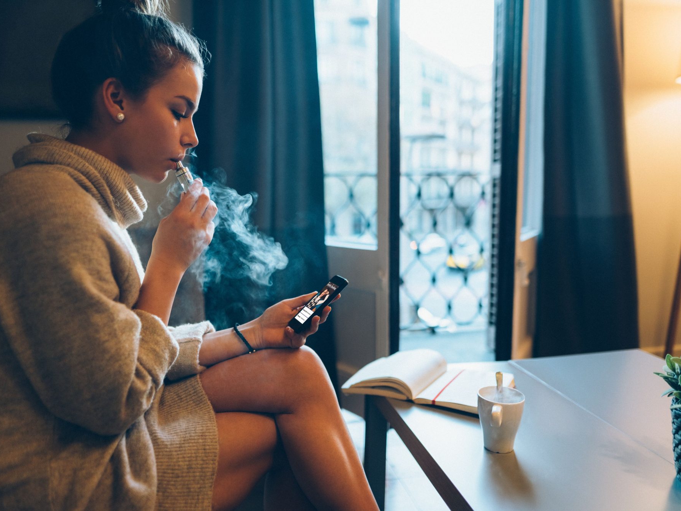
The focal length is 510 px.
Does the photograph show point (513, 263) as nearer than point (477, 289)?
Yes

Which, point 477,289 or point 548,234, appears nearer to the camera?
point 548,234

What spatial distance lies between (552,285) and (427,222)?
1.87 meters

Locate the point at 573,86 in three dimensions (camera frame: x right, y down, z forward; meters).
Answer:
(1.10, -0.80, 2.45)

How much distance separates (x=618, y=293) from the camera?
8.45 feet

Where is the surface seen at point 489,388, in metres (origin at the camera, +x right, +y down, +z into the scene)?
(0.30, 0.26, 1.02)

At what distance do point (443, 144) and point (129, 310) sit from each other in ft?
13.6

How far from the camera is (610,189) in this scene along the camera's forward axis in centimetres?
251

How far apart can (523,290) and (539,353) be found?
325 millimetres

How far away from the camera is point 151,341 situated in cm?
80

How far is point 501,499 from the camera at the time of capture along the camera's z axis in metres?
0.82

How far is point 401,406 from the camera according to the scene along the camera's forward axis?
1174 millimetres

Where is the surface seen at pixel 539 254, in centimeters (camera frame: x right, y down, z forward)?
(100, -1, 257)

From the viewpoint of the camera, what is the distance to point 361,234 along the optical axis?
316 centimetres

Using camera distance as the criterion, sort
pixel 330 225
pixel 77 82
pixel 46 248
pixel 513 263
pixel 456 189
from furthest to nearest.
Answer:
1. pixel 456 189
2. pixel 330 225
3. pixel 513 263
4. pixel 77 82
5. pixel 46 248

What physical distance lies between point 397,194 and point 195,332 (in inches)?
49.5

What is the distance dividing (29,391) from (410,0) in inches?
97.8

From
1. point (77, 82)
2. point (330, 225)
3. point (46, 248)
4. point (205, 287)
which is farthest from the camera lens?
point (330, 225)

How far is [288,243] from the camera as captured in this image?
2.14 m

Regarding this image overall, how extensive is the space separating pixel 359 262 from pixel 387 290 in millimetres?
190

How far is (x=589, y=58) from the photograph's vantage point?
2411 mm

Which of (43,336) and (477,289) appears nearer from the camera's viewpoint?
(43,336)

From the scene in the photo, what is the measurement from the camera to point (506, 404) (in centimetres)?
93
